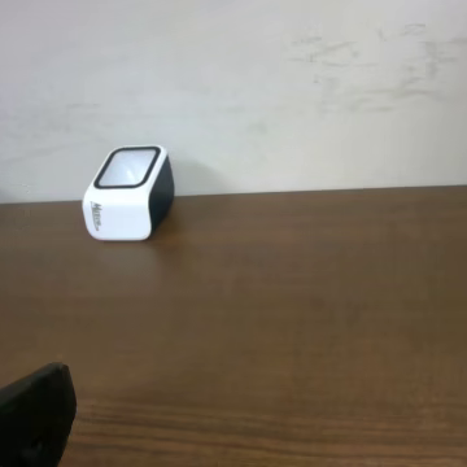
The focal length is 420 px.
> Is the scanner @ (129, 195) less broad than 6 cm?
1. No
2. Yes
1
> camera fixed. does the scanner @ (129, 195) move left or right to get centred horizontally?
1. left
2. right
2
